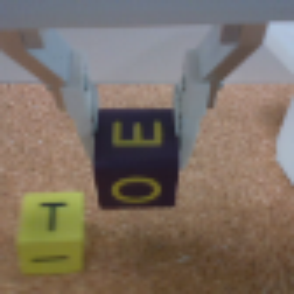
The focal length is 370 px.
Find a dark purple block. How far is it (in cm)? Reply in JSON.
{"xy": [127, 176], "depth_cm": 18.1}
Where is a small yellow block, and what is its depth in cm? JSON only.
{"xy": [50, 232], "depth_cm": 20.4}
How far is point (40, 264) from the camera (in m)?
0.214
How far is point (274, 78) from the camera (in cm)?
43.4
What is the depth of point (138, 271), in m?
0.232
